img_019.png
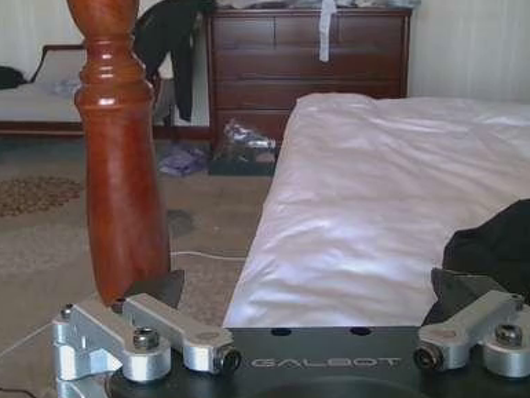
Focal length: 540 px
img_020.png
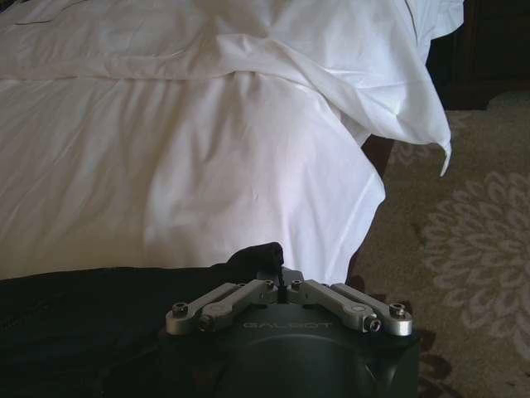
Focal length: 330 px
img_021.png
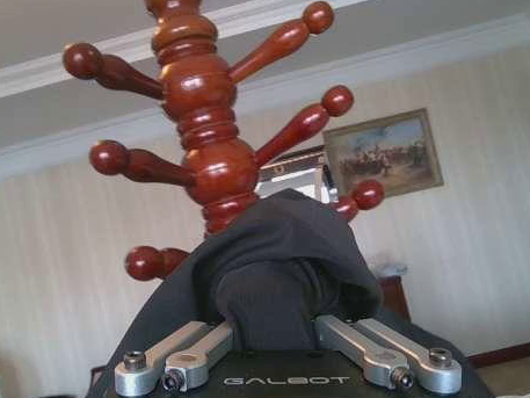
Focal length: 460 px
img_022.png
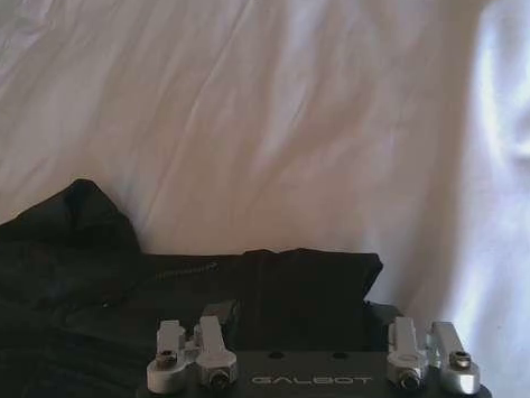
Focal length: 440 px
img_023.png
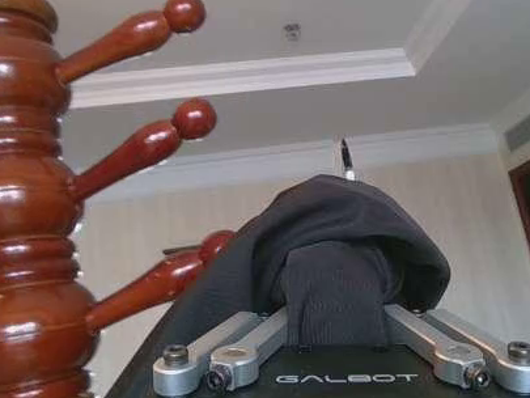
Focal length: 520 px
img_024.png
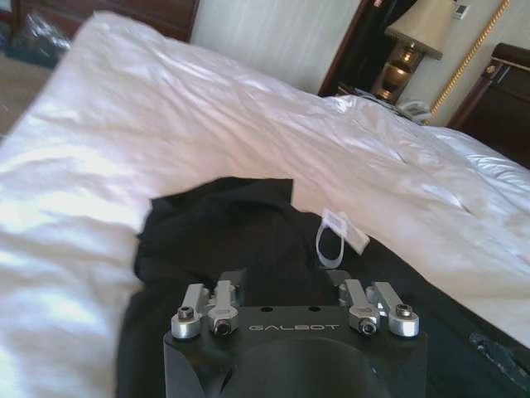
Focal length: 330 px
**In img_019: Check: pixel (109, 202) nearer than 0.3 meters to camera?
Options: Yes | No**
No

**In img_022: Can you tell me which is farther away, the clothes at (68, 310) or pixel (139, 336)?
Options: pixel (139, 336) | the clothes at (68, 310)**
the clothes at (68, 310)

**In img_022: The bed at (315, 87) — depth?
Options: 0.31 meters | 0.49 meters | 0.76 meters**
0.31 meters

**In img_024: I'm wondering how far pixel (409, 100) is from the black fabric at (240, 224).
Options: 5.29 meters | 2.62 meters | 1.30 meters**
2.62 meters

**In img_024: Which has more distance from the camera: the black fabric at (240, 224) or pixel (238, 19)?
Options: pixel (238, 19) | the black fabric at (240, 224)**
pixel (238, 19)

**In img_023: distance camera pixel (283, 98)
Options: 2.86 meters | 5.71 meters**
2.86 meters

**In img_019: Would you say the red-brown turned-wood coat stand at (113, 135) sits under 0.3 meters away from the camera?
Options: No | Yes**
No

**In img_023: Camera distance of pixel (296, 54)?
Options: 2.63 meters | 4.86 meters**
2.63 meters

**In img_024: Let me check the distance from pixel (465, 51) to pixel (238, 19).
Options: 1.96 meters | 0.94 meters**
1.96 meters

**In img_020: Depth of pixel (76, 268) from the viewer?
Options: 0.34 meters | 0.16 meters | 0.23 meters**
0.34 meters

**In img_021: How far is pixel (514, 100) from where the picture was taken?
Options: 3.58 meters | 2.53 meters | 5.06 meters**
3.58 meters

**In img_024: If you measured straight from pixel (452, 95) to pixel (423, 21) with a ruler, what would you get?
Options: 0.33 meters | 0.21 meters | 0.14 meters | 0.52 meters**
0.52 meters

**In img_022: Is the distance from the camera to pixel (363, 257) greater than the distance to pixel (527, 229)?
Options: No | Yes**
Yes

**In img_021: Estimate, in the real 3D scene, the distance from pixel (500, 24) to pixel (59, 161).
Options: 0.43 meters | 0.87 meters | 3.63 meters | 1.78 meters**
3.63 meters

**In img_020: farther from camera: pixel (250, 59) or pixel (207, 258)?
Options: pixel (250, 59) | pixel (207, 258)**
pixel (250, 59)

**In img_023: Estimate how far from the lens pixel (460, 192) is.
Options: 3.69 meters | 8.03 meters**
3.69 meters

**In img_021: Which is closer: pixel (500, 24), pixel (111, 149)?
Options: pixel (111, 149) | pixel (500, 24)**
pixel (111, 149)

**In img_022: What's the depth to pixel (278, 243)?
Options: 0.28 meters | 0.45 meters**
0.28 meters

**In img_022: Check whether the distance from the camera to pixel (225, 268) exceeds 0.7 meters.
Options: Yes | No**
No

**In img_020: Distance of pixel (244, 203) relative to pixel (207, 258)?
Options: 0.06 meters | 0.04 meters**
0.06 meters

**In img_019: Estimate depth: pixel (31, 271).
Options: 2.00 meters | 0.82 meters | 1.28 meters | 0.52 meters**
2.00 meters

